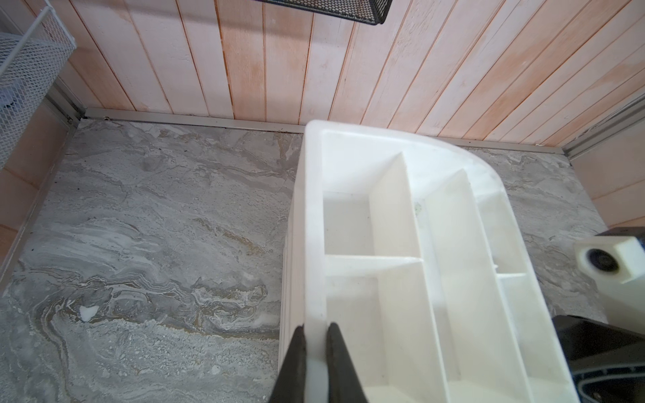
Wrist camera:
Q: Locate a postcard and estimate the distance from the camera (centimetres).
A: I can't tell, because I don't see any postcard.
